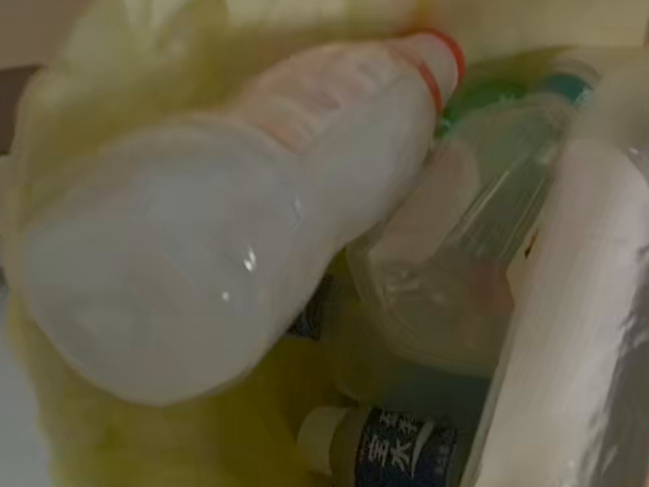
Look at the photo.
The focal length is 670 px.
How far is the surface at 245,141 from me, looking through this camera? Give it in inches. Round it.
7 inches or so.
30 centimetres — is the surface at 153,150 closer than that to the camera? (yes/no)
yes
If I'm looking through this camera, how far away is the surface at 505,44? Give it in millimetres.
Roughly 320 millimetres.
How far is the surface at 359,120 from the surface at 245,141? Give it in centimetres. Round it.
That's roughly 4 centimetres.
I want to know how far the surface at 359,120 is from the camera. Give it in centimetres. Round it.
I'd estimate 20 centimetres.
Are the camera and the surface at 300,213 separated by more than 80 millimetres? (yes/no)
yes
